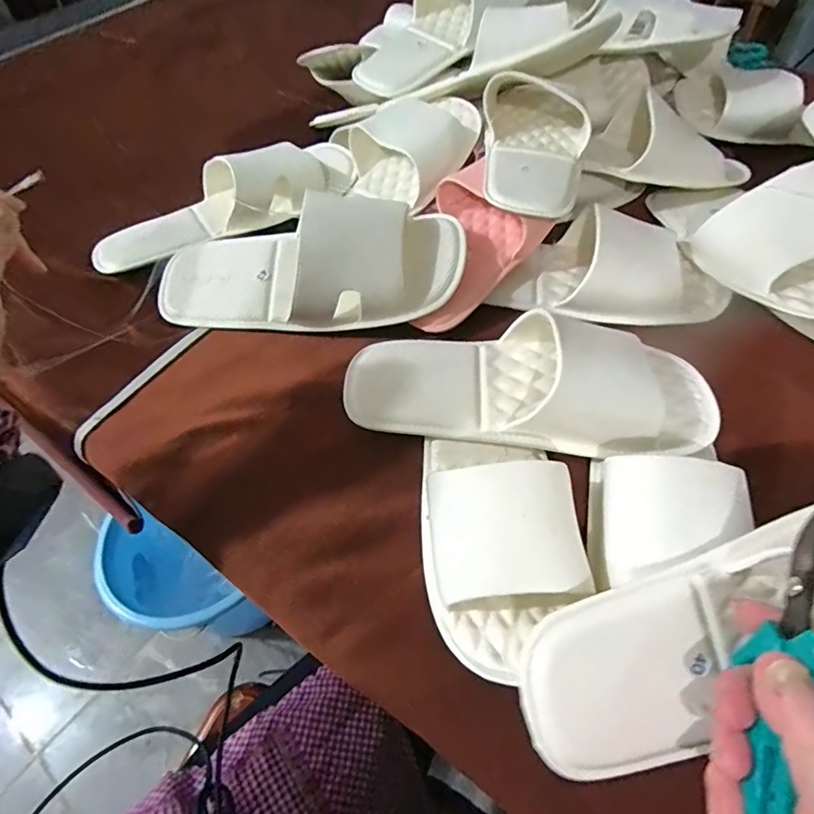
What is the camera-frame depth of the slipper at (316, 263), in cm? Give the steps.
Edge pixels: (169, 261), (466, 261)
Real span across the view ≈ 25.5 cm
Apparent span = 466 - 169 = 297 px
Focal length ≈ 480 px
Distance = focal length · real span / apparent span = 480 · 25.5 / 297 = 41.2 cm
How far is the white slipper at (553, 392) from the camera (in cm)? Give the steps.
Edge pixels: (349, 366), (720, 412)
Real span across the view ≈ 27.4 cm
Apparent span = √((720 - 349)² + (412 - 366)²) = 374 px
Distance = focal length · real span / apparent span = 480 · 27.4 / 374 = 35.2 cm
